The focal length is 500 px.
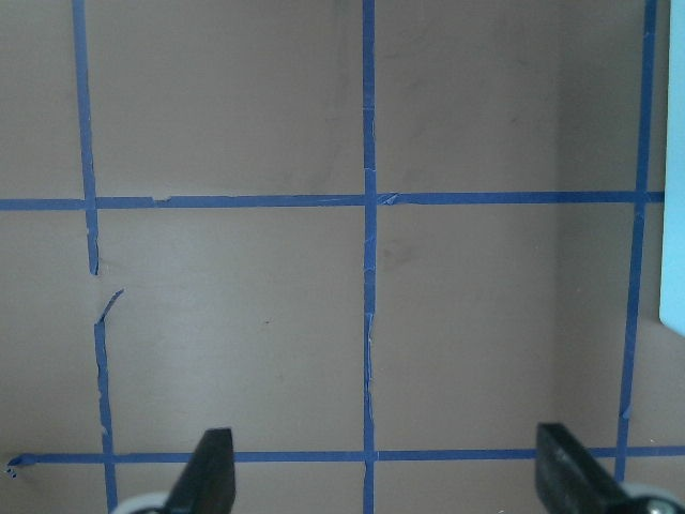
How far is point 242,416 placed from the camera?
46.8 centimetres

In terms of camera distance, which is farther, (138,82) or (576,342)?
(576,342)

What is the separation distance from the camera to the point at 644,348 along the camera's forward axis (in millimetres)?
459

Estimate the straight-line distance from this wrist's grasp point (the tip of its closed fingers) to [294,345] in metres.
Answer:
0.304

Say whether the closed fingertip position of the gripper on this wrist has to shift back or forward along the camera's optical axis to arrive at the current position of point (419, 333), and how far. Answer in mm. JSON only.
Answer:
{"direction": "forward", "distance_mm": 296}

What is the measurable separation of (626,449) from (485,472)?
0.449 ft

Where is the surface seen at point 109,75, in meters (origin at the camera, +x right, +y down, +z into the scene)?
(-0.200, -0.154, 0.422)

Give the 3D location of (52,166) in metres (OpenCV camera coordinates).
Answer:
(-0.255, -0.079, 0.433)

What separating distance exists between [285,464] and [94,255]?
262 mm

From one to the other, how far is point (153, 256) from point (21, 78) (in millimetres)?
186

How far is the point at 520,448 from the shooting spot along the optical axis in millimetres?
473

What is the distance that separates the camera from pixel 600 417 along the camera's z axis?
0.469 meters

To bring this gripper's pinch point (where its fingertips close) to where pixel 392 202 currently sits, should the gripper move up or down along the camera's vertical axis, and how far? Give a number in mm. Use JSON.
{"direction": "up", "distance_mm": 105}

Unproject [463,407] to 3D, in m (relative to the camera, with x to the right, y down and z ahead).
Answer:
(0.112, 0.141, 0.467)

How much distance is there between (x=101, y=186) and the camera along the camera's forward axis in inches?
17.18

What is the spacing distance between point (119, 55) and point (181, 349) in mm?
262

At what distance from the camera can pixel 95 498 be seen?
480mm

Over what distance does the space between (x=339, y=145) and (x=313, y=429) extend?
264 mm

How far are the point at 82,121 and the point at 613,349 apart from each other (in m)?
0.516

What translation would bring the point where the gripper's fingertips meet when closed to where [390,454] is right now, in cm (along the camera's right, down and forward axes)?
(3.1, 13.0, 31.4)

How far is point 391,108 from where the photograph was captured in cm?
42.7

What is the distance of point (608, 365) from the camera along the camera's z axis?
1.515ft

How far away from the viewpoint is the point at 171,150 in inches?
16.98

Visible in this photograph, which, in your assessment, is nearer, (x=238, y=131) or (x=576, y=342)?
(x=238, y=131)
